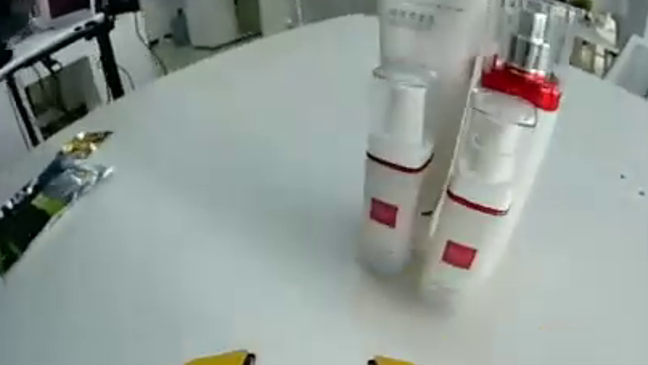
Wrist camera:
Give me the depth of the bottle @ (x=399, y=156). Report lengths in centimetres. 14.4 cm
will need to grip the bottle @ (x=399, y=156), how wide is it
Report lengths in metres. 0.028 m
